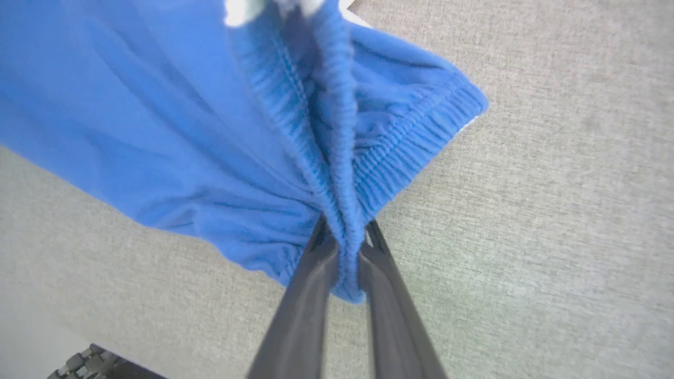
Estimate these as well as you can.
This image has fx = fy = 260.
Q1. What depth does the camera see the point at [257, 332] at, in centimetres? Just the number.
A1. 14.2

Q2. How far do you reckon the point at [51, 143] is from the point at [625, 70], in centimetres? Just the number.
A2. 30.6

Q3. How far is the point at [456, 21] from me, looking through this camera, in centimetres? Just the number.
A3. 13.0

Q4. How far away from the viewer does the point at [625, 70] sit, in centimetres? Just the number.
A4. 11.4

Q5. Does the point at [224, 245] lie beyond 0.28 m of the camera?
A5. No

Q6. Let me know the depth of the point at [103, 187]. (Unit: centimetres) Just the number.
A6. 13.8

